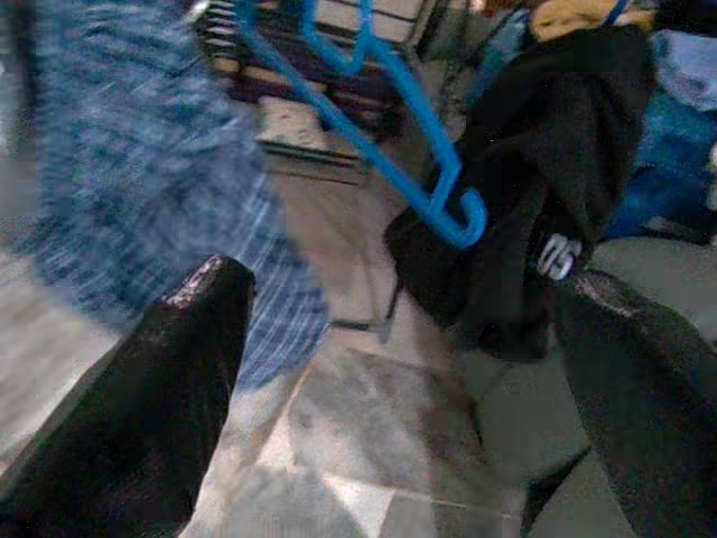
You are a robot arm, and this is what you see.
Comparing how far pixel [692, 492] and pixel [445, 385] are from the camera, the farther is pixel [445, 385].
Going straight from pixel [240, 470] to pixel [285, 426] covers 4 inches.
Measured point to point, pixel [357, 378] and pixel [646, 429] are 38 inches apart.
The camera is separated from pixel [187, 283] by 3 inches.
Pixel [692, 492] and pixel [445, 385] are 40 inches apart.
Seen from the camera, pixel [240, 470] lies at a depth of 32 inches.
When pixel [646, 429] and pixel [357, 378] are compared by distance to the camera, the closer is pixel [646, 429].
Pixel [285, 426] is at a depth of 35 inches.
